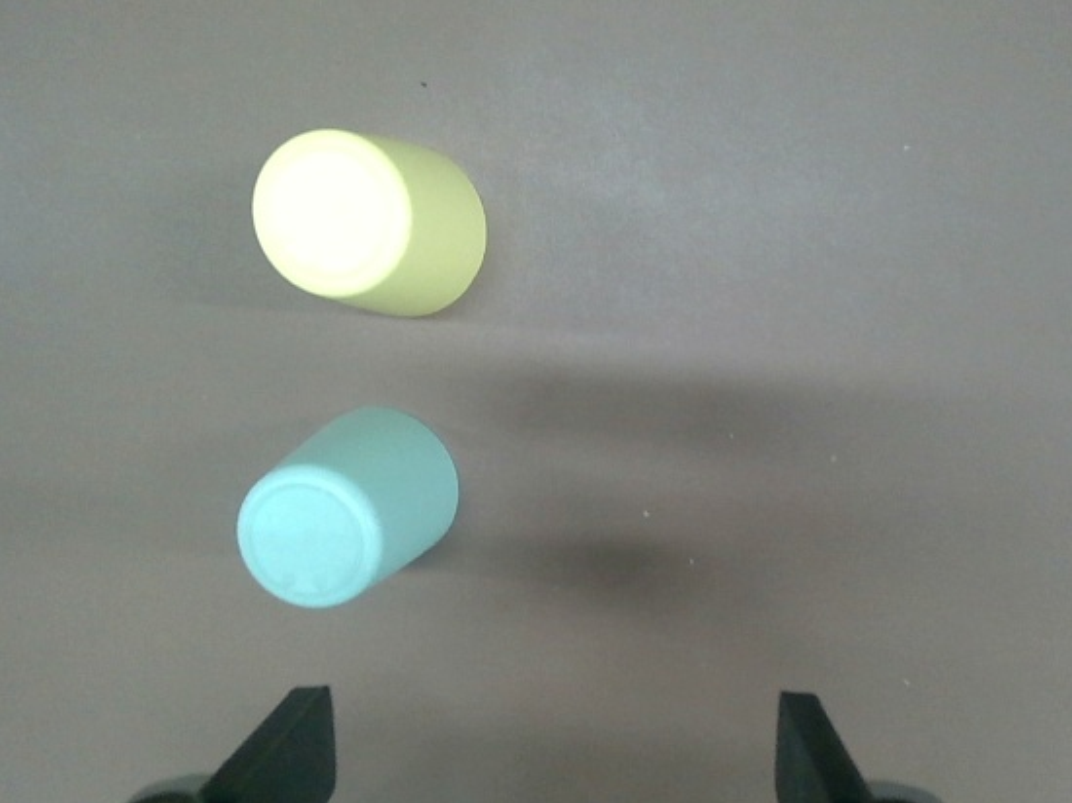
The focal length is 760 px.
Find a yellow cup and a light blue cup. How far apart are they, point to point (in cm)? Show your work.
Yellow cup: at (371, 223), depth ≈ 25.8 cm
Light blue cup: at (359, 501), depth ≈ 27.7 cm
Offset across the image ≈ 9.8 cm
Depth offset = 27.7 − 25.8 = 1.9 cm
Distance = √(offset across the image² + depth offset²) = √(9.8² + 1.9²) = 10.0 cm
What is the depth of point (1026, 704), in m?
0.371
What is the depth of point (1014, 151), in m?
0.323
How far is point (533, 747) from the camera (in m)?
0.386
